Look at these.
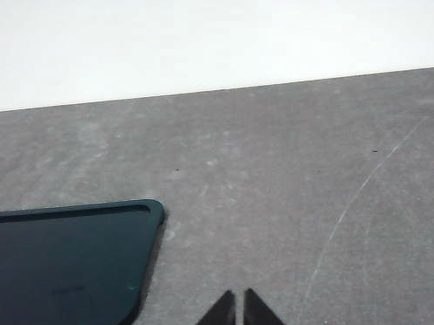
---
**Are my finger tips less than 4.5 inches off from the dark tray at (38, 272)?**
no

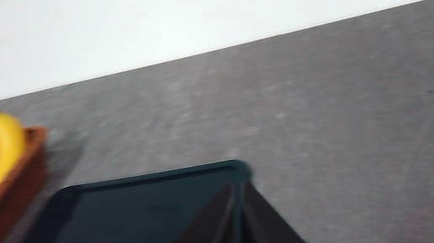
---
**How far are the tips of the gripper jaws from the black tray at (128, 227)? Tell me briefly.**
Around 12.9 inches to the black tray at (128, 227).

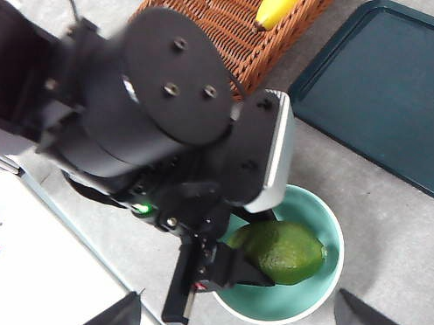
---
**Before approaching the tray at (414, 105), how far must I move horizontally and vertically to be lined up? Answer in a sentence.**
The offset is 6.8 inches to the right and 1.0 inches up.

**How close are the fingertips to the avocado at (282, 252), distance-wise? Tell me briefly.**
7.1 inches away.

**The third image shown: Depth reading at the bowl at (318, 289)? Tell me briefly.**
Looks like 12.7 inches.

